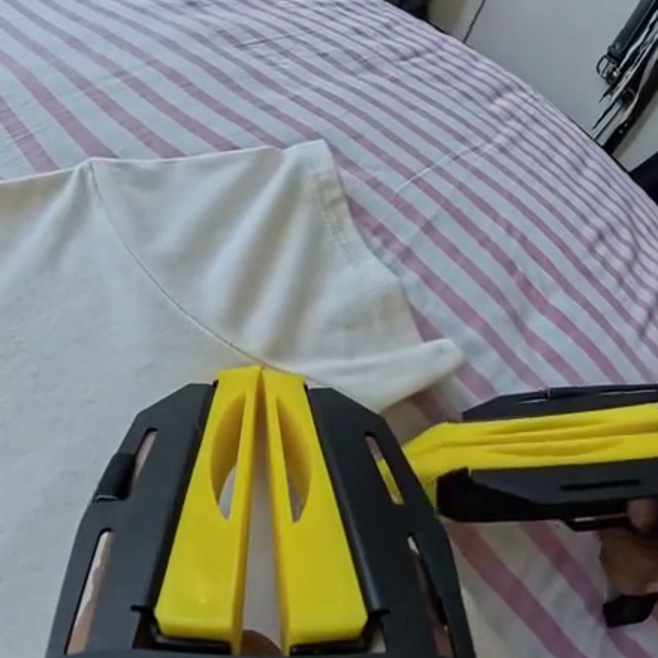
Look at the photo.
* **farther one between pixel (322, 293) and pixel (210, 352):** pixel (322, 293)
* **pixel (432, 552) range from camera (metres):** 0.073
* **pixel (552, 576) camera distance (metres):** 0.197
